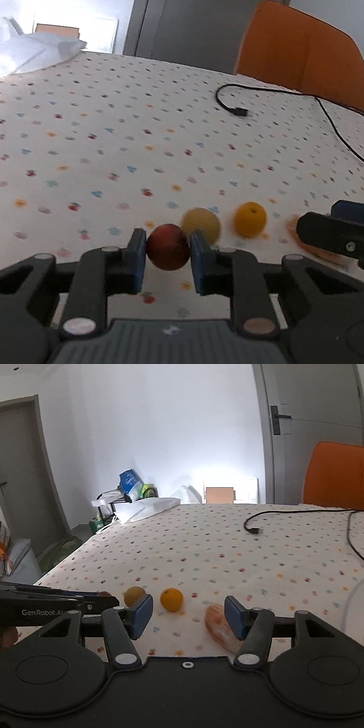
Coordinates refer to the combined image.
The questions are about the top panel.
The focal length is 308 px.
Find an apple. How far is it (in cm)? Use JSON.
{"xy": [168, 247], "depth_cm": 13.4}
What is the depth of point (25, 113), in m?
0.268
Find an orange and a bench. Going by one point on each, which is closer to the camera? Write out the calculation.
Orange: at (250, 219), depth ≈ 20.7 cm
Bench: at (91, 144), depth ≈ 25.6 cm
Depths: 20.7 < 25.6
Closer: orange
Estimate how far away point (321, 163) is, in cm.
34.1
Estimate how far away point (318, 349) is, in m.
0.048
